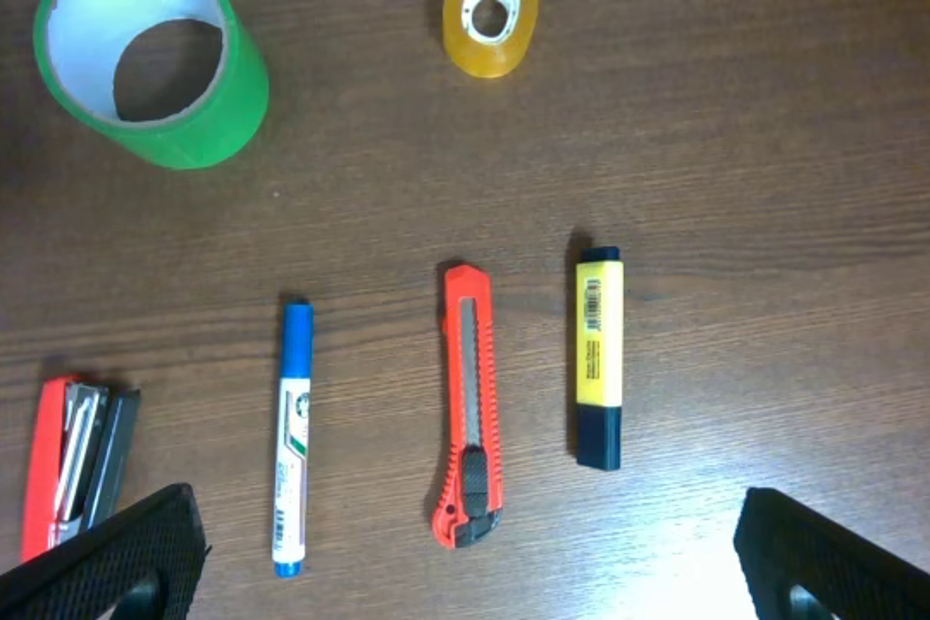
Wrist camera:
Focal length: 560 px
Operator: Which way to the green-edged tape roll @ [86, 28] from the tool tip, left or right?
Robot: left
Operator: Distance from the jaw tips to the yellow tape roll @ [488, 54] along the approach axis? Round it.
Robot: ~26 centimeters
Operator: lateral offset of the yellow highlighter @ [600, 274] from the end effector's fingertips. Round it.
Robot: right: 6 centimeters
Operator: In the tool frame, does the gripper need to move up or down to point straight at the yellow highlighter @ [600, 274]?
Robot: down
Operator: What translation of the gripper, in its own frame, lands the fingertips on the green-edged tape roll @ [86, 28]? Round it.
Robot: left: 19 centimeters; up: 8 centimeters; forward: 23 centimeters
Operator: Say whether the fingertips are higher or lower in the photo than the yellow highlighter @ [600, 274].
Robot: lower
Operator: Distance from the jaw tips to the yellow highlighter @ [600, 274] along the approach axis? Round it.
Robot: ~20 centimeters
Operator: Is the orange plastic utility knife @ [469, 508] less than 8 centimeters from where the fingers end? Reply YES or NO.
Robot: NO
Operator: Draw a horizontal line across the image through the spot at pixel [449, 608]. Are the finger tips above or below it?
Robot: above
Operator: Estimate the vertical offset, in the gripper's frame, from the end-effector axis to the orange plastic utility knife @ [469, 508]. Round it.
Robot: down: 14 centimeters
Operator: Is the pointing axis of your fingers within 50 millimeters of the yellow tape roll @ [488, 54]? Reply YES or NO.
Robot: NO
